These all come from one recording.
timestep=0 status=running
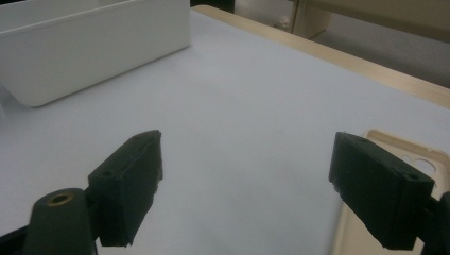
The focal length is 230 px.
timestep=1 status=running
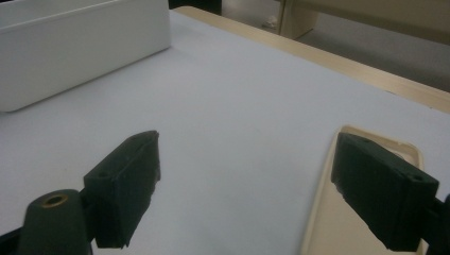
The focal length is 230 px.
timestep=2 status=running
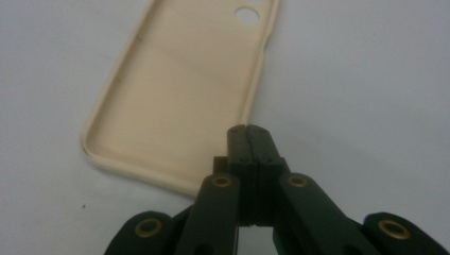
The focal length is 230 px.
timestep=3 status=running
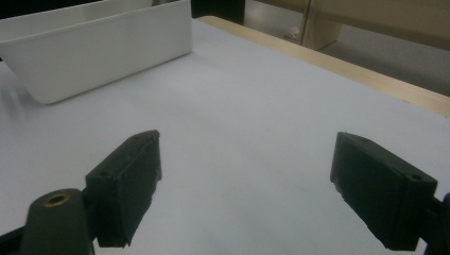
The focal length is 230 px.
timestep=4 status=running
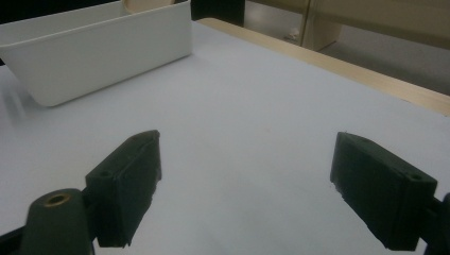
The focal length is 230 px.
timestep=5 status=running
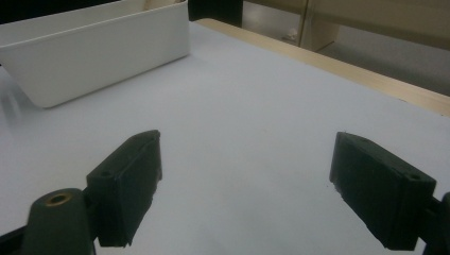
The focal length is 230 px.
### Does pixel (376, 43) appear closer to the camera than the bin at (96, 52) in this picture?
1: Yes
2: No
2

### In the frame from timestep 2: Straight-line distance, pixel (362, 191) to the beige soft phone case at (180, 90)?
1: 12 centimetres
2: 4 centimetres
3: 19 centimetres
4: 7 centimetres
1

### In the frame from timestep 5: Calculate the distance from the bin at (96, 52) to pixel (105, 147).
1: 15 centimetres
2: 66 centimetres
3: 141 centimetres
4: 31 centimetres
1

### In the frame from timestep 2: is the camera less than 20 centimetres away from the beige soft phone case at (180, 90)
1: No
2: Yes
2

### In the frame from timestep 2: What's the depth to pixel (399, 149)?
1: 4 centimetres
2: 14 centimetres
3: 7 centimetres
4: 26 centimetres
2

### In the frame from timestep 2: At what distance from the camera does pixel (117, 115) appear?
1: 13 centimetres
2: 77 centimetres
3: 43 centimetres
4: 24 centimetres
1

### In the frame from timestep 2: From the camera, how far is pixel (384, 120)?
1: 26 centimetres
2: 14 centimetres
2

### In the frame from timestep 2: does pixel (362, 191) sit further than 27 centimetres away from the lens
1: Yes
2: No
2

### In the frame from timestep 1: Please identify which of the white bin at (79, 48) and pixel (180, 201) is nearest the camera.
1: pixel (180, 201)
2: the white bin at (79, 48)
1

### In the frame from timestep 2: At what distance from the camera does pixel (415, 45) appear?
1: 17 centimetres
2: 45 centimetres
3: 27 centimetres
1

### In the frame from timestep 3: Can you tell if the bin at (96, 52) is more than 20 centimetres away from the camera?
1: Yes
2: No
1

